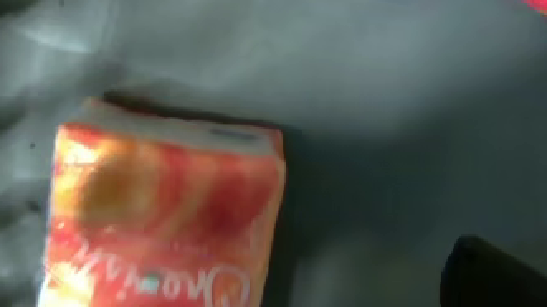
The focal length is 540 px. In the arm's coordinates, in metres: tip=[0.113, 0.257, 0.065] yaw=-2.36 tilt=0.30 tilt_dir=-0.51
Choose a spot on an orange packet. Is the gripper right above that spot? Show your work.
Orange packet: pixel (169, 184)
Spot straight below the gripper: (204, 214)
Offset right in the image ≈ -0.007 m
Offset up in the image ≈ 0.007 m
Image right, in the arm's axes = (cos(yaw), sin(yaw)) = (cos(-2.36), sin(-2.36)) = (-0.710, -0.704)
Image up, in the arm's axes = (-sin(yaw), cos(yaw)) = (0.704, -0.710)
Move = offset right * image right + offset up * image up = -0.007 * (-0.710, -0.704) + 0.007 * (0.704, -0.710) = (0.010, 0.000) m
Target = tip + move = (0.113, 0.257) + (0.010, 0.000) = (0.123, 0.257) m
Distance to move = sqrt(0.010^2 + 0.000^2) = 0.010 m
Lined up (within 0.02 m)? 0.010 < 0.02, so yes
